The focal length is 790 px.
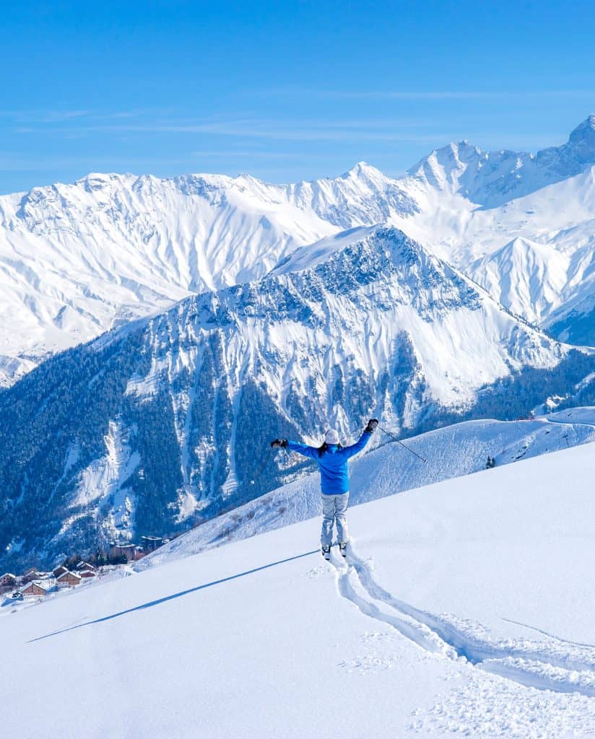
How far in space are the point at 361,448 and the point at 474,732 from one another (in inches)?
489

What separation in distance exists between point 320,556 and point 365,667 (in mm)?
8012

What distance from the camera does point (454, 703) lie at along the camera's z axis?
8.85 metres

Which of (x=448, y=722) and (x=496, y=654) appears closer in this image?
(x=448, y=722)

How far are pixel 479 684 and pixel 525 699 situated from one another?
603 mm

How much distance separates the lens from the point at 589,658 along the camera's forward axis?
9586 millimetres

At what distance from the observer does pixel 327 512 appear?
1877 cm

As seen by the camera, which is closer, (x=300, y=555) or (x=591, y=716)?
(x=591, y=716)

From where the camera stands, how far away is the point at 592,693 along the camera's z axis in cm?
900

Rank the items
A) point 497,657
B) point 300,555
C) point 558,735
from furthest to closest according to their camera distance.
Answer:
1. point 300,555
2. point 497,657
3. point 558,735

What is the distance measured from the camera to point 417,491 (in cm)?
2659

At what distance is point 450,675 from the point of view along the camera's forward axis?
9.79 metres

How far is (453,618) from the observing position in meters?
11.8

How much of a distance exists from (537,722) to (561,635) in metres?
2.30

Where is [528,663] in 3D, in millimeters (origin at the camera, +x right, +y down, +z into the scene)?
(2874, 3654, 9859)

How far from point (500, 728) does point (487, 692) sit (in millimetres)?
918

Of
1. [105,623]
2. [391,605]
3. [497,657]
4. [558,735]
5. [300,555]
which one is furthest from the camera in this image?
[300,555]

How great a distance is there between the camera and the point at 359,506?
2722 centimetres

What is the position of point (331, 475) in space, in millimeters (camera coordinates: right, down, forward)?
(810, 2570, 19156)

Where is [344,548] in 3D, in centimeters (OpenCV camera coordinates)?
(106, 409, 1808)

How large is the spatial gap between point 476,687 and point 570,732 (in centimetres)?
145

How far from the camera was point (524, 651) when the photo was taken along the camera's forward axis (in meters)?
10.2

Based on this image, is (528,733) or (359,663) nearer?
(528,733)
